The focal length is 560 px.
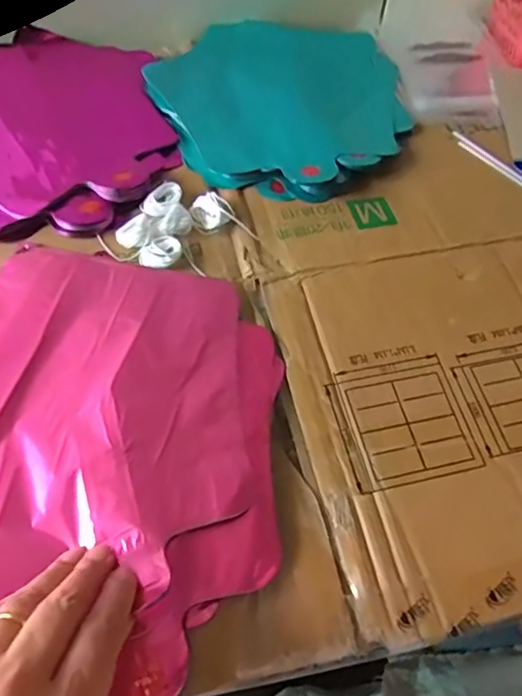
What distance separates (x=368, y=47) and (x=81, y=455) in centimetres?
49.6

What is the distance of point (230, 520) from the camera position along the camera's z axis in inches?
12.05

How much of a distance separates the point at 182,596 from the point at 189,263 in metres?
0.229

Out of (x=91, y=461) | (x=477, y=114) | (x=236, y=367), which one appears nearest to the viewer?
(x=91, y=461)

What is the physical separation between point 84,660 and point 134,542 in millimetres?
75

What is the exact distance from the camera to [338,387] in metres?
0.364

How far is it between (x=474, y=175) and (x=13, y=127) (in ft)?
1.302

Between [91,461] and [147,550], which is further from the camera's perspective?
[91,461]

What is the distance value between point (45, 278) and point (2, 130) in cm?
17.6

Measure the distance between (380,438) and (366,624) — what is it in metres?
0.106

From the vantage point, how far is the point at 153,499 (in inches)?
11.97

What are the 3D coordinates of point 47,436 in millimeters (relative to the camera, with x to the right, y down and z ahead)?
(-125, 52, 326)

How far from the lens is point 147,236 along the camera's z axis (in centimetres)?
40.9

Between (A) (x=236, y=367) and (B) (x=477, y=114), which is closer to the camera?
(A) (x=236, y=367)

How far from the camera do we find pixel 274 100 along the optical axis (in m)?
0.513

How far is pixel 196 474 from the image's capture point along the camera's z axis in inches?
12.41

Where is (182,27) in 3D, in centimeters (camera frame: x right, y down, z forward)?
(-8.7, -35.6, 61.8)

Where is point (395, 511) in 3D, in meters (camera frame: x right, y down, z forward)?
(0.079, 0.096, 0.326)

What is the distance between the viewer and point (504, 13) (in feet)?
1.896

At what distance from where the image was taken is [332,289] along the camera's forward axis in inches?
15.81

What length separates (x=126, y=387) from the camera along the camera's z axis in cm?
34.3

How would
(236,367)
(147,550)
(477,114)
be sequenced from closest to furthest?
(147,550) < (236,367) < (477,114)

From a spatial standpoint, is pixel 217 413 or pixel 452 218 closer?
pixel 217 413
